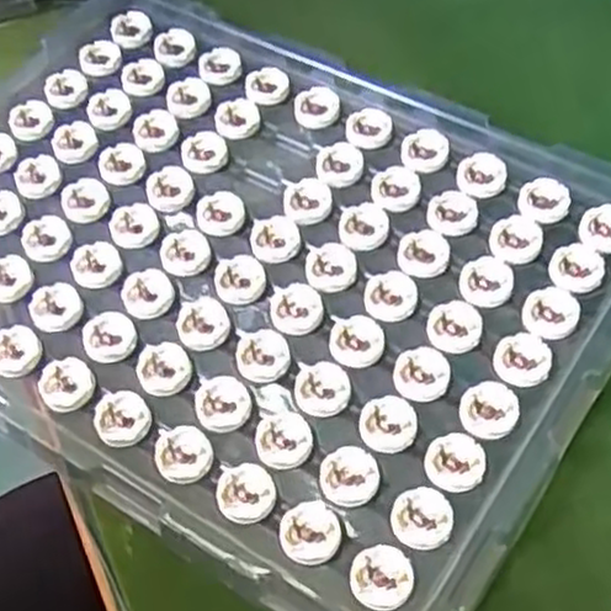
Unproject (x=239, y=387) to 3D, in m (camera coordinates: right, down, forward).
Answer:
(-0.028, 0.035, 0.367)

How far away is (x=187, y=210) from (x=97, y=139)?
0.236 feet

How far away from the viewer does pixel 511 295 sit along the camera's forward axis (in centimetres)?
39.1

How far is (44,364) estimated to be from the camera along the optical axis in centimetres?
38.0

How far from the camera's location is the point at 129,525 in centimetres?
34.4

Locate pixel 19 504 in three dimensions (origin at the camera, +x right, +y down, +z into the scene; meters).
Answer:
(-0.160, 0.112, 0.478)

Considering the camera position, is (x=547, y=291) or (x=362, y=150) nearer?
(x=547, y=291)

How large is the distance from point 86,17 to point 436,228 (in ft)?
0.851

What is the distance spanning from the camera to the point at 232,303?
399 millimetres

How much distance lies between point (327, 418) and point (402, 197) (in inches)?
4.88

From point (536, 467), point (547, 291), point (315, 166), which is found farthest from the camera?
point (315, 166)

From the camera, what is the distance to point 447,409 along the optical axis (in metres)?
0.361

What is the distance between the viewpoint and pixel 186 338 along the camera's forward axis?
387 millimetres

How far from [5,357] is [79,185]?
103mm

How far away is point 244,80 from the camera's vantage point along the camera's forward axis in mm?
477

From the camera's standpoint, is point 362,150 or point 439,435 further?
point 362,150

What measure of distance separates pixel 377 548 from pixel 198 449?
83 mm

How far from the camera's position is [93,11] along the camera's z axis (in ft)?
1.753

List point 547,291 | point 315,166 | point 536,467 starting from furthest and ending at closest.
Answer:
point 315,166
point 547,291
point 536,467

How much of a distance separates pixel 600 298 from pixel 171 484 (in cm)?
20.0

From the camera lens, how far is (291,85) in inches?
18.79

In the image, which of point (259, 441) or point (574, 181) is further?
point (574, 181)

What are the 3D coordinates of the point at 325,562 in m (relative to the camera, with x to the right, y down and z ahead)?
(0.008, 0.098, 0.325)
